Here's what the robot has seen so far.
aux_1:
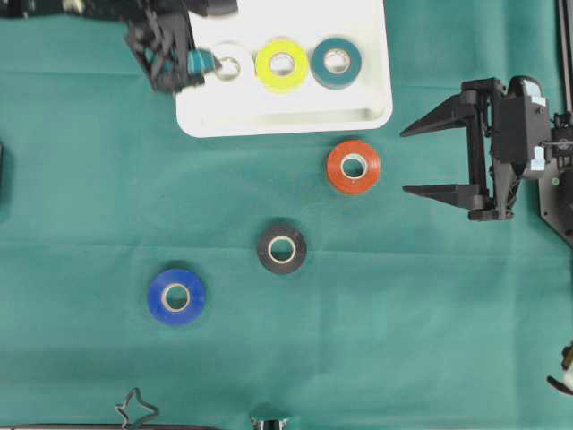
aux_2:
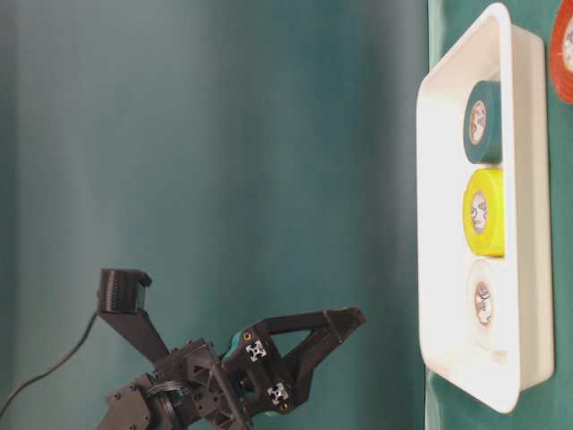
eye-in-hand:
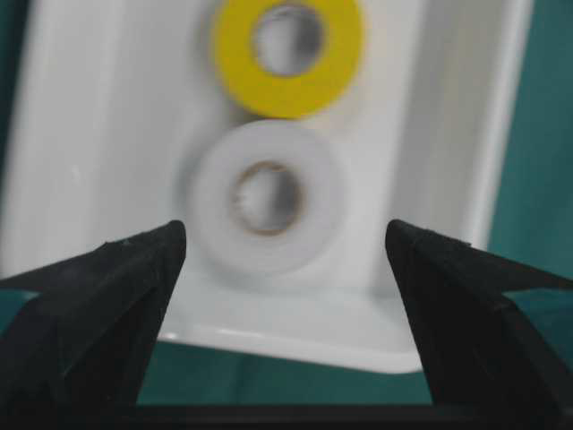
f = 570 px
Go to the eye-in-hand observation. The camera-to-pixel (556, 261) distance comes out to 0.289 m.
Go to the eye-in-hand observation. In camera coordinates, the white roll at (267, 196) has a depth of 0.296 m.
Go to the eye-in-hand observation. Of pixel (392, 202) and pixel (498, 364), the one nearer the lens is pixel (498, 364).
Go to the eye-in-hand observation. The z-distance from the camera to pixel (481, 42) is 0.265 m.
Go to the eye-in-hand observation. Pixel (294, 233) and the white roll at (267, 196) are 0.029 m apart.
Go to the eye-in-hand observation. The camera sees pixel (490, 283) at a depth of 0.107 m.
